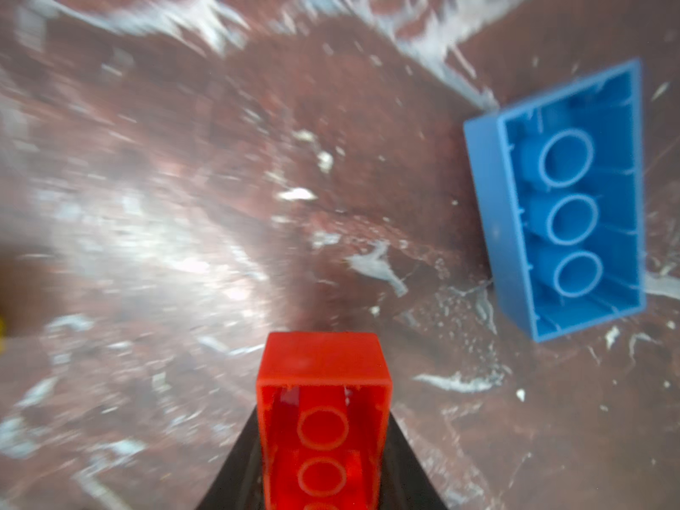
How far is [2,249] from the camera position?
98 millimetres

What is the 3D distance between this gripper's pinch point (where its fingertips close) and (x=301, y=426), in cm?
2.6

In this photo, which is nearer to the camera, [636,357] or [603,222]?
[603,222]

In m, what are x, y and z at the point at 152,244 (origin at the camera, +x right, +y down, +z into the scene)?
(-0.069, -0.004, 0.101)

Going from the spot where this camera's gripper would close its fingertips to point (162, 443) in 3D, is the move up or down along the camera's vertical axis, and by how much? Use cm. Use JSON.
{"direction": "down", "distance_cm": 3.4}

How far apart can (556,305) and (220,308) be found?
0.117 metres

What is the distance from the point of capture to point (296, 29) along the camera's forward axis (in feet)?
0.274

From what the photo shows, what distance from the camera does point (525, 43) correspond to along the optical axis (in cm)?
8.9

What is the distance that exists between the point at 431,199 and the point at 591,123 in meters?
0.044

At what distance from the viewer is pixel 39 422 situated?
4.83 inches

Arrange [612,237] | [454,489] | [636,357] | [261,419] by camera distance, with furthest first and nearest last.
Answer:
[454,489] → [636,357] → [612,237] → [261,419]

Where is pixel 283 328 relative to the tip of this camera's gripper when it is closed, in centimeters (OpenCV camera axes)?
(-1.7, -2.2, 1.9)

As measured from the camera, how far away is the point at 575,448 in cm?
14.2

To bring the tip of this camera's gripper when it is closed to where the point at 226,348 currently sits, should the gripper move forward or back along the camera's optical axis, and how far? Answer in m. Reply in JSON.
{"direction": "forward", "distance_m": 0.020}

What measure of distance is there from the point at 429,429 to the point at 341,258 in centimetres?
8.7

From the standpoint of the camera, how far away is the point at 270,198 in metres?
0.098

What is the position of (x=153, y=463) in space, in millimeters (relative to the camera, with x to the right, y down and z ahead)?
(-91, 94, 134)

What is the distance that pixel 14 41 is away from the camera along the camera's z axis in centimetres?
7.9

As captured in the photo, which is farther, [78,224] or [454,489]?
[454,489]

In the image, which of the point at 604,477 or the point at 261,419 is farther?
the point at 604,477

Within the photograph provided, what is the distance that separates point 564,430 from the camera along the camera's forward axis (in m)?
0.139

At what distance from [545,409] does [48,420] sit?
22.4 centimetres

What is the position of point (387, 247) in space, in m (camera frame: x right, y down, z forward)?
(0.017, -0.003, 0.106)

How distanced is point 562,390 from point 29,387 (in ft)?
0.763

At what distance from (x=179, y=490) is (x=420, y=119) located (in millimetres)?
191

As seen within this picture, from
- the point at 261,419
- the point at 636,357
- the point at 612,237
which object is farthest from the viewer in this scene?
the point at 636,357

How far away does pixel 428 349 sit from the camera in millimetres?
121
